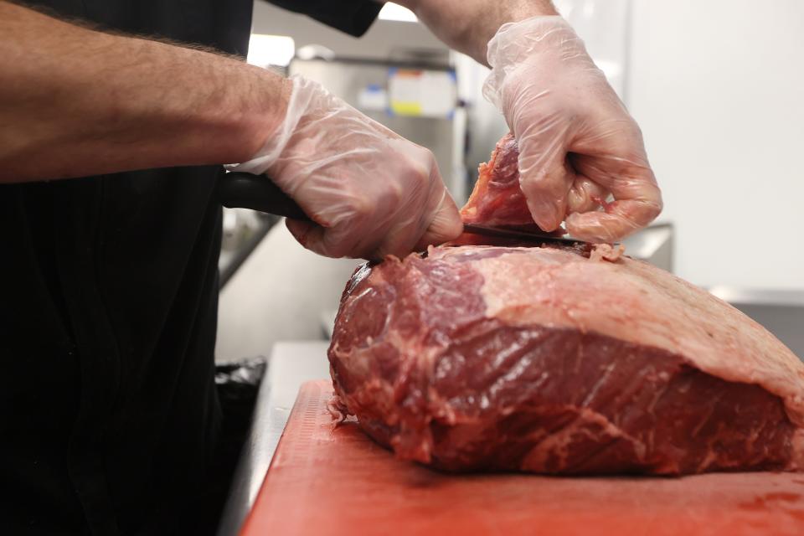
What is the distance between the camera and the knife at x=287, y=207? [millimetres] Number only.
701
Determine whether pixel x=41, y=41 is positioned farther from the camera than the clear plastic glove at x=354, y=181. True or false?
false
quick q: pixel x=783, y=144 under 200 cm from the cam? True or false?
true
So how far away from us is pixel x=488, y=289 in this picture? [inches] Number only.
24.3
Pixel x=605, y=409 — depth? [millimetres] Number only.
590
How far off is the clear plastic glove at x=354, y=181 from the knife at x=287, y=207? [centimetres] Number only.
5.6
